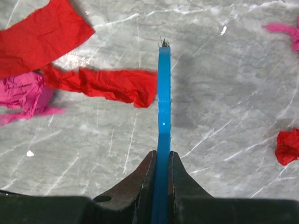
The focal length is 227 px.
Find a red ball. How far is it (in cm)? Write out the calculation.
Pixel: (293, 146)
Endpoints: (286, 130), (298, 159)
Apparent size = √((298 - 286)² + (159 - 130)²) = 31 px
True size ≈ 3.9 cm
Distance = focal length · true size / apparent size = 227 · 3.9 / 31 = 28.6 cm
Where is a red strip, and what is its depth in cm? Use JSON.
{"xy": [103, 86], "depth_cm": 23.6}
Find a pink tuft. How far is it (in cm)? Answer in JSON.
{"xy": [14, 94], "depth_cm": 22.3}
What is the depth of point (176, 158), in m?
0.123
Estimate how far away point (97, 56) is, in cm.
22.6
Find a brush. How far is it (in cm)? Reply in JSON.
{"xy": [164, 105], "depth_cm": 14.3}
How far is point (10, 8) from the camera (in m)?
0.203
